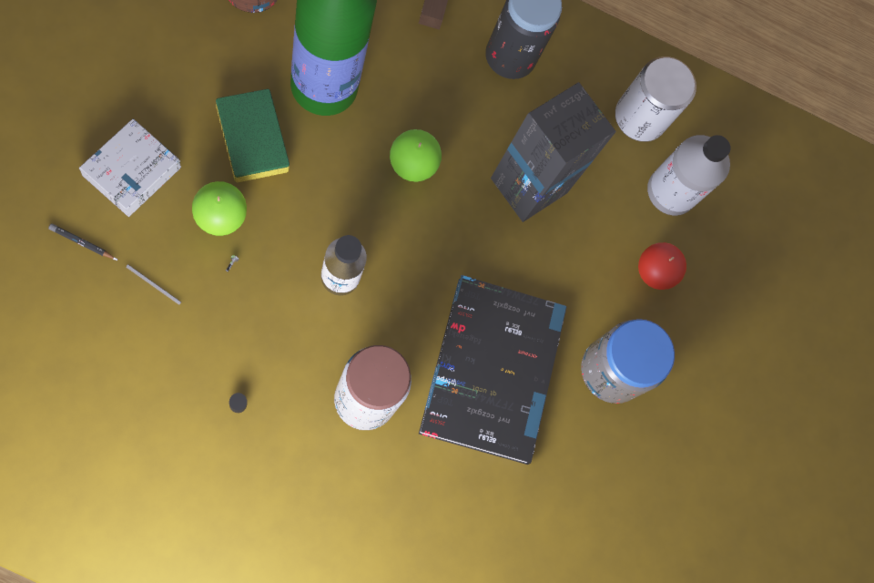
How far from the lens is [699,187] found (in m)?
1.38

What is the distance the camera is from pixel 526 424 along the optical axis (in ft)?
4.43

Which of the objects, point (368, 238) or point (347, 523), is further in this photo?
point (368, 238)

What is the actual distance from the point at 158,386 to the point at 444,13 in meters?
0.62

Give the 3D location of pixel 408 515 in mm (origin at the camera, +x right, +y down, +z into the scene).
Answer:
(-34, 265, 1317)

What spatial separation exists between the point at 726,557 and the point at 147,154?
0.86m

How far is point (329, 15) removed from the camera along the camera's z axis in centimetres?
119.9

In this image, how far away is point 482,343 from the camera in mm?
1368

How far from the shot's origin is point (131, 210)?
1348mm

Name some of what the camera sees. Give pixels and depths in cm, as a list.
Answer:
- box (552,151): 125.2 cm
- pencil (80,240): 133.2 cm

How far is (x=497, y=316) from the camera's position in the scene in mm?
1380

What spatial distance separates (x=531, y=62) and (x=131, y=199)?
0.54 m

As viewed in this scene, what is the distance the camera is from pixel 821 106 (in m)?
2.48

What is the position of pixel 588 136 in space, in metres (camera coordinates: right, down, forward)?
(0.171, -0.175, 1.254)

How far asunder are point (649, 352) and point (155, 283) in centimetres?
59.5

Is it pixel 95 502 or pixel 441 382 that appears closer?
pixel 95 502

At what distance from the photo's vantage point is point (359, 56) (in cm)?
130.2
